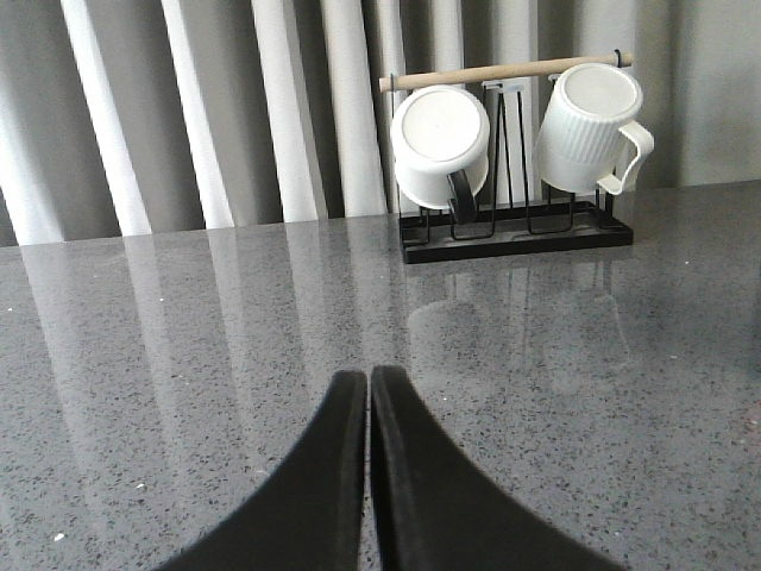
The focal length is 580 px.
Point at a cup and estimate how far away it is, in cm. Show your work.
Position in the image: (596, 101)
Opposite edges: (578, 192), (619, 69)
Size in pixels = √((619 − 578)² + (192 − 69)²) = 130 px
Physical size ≈ 11.8 cm
Depth = focal length × physical size ÷ size in pixels = 580 × 11.8 ÷ 130 = 52.6 cm
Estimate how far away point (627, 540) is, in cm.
24.1
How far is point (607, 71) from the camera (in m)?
0.536
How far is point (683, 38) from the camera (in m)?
0.730
